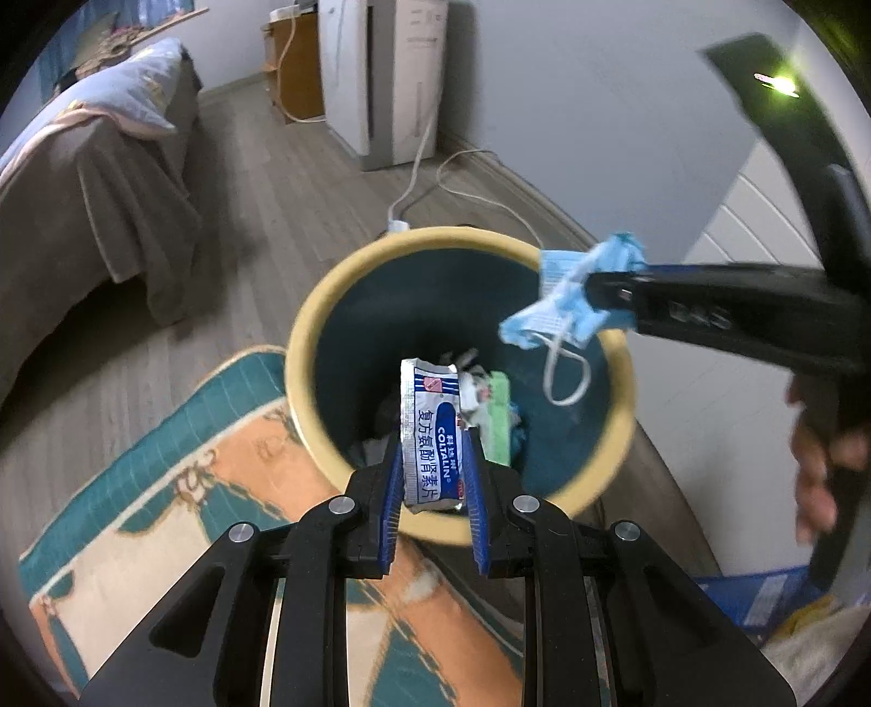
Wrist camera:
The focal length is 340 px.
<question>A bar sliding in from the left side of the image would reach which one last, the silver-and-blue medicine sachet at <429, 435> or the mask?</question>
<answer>the mask</answer>
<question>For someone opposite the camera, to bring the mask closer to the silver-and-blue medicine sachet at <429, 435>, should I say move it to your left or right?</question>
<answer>right</answer>
